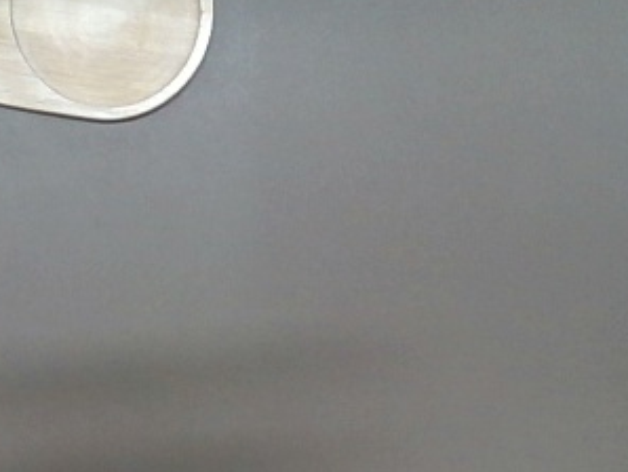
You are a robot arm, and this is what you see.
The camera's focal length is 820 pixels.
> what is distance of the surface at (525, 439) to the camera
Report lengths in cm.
Close to 61.0 cm.
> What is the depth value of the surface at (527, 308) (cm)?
Close to 60.2 cm.
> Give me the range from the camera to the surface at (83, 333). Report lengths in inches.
The camera is 21.1 in from the surface at (83, 333).
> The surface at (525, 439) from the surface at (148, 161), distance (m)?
roughly 0.335 m
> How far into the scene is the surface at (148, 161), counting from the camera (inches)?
21.2 in, roughly.
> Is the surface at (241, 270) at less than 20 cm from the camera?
no
